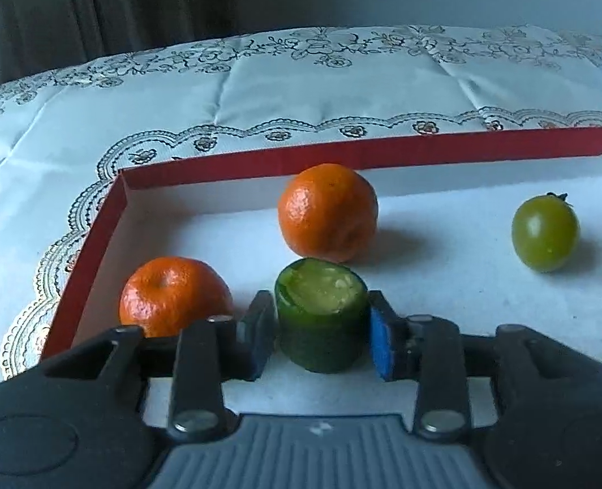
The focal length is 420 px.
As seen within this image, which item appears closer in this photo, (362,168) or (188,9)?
(362,168)

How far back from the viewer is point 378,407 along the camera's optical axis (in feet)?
0.473

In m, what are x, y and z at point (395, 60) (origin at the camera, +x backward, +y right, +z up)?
(-0.373, 0.090, 0.176)

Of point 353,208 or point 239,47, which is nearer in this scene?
point 353,208

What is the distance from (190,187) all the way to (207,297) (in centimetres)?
8.6

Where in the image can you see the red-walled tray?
(276, 164)

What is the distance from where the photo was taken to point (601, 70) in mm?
357

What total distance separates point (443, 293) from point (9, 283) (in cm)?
23.0

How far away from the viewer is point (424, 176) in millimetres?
218

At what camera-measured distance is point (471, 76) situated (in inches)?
13.45

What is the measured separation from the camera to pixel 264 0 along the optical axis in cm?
102.4

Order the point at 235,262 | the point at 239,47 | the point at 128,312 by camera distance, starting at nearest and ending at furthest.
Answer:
the point at 128,312, the point at 235,262, the point at 239,47

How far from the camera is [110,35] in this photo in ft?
2.386

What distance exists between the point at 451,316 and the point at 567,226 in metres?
0.067

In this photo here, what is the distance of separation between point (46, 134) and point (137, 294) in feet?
0.877

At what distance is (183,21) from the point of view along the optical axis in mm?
963

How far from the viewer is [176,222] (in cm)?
22.1

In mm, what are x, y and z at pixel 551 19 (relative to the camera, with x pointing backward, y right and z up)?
(-814, 631, 552)
